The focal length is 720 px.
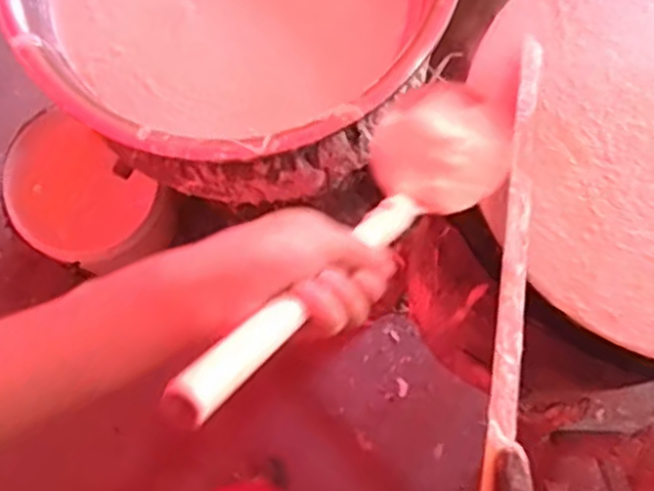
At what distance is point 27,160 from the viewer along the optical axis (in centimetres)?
118.9

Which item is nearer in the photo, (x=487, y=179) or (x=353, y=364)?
(x=487, y=179)

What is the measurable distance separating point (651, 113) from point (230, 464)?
0.98m

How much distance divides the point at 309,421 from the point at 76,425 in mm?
417

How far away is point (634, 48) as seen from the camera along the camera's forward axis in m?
0.60

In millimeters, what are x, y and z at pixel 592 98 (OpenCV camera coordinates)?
(219, -121, 590)

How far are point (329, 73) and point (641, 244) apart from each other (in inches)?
16.95

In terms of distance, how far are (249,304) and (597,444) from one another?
3.650 feet

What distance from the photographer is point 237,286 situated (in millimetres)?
352

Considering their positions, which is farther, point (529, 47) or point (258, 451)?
point (258, 451)

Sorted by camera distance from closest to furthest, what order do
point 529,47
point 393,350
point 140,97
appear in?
point 529,47 → point 140,97 → point 393,350

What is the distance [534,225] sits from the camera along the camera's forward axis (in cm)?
56.7

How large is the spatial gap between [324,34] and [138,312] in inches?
23.26

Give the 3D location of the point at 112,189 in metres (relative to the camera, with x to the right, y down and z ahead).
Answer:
(-0.381, -0.100, 1.286)

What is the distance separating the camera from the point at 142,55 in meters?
0.85

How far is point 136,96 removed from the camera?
842 mm

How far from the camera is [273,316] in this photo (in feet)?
1.14

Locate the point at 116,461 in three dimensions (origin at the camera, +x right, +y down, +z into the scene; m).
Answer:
(-0.379, 0.389, 1.304)

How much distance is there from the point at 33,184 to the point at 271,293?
97.3 centimetres

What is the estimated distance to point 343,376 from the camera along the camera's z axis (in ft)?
4.39

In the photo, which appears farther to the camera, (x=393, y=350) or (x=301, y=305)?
(x=393, y=350)

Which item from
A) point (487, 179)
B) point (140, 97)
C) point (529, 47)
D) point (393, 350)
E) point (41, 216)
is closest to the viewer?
point (487, 179)

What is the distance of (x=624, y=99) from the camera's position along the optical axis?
1.923 feet
